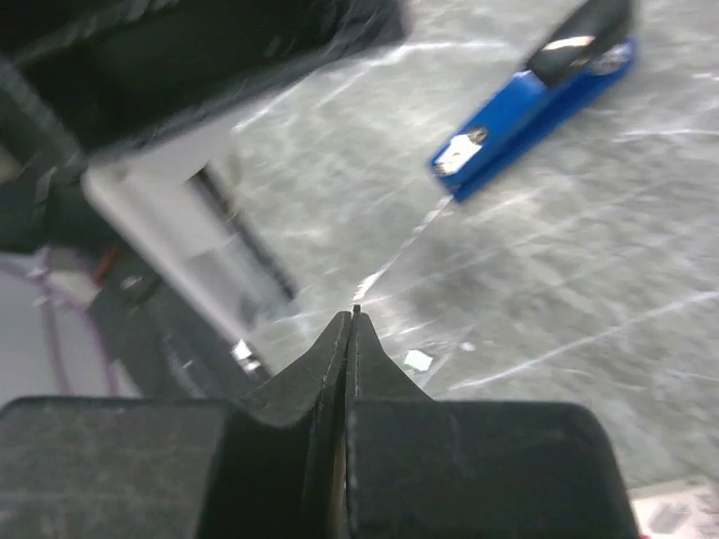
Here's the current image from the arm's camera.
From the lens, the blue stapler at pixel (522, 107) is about 10.5 inches away.
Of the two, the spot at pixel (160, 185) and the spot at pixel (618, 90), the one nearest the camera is the spot at pixel (160, 185).
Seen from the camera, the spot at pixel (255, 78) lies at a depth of 3.9 inches.
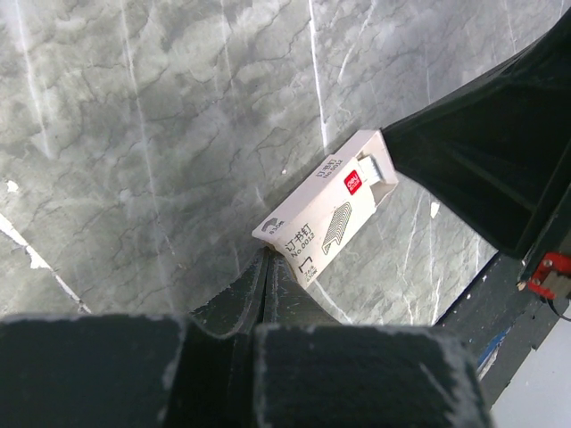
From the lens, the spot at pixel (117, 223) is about 4.8 inches away.
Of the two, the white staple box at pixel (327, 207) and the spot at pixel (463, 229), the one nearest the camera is the white staple box at pixel (327, 207).
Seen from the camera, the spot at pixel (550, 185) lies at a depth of 4.0 inches.
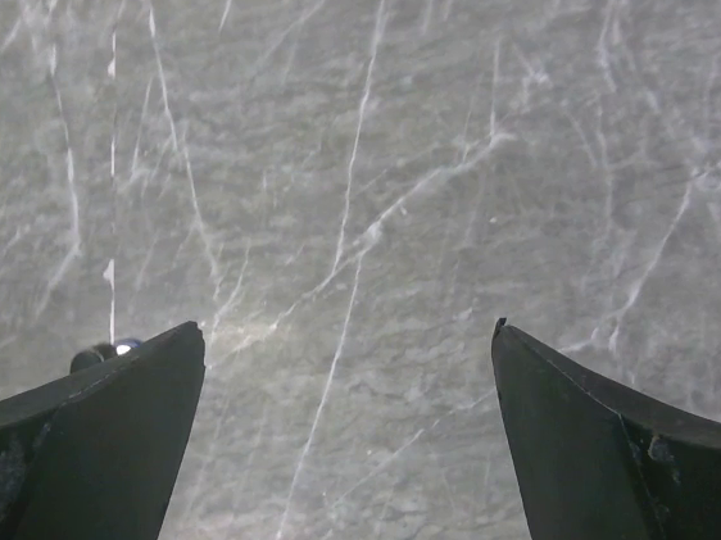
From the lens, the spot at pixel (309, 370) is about 16.4 inches away.
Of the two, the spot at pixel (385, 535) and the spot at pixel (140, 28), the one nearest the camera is the spot at pixel (385, 535).
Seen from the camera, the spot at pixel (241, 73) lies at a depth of 18.4 inches.
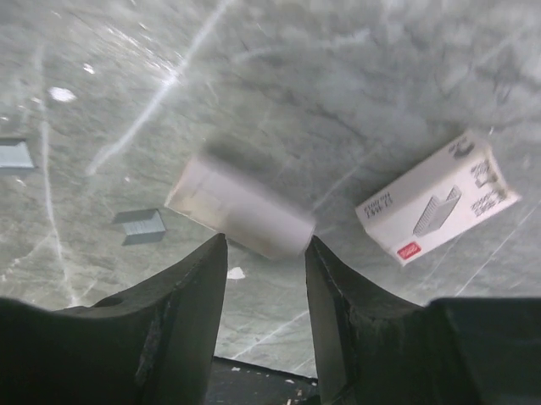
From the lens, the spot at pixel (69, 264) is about 6.6 inches away.
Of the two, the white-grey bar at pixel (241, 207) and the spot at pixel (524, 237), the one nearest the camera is the white-grey bar at pixel (241, 207).
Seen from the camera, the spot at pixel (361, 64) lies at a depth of 4.5 inches.
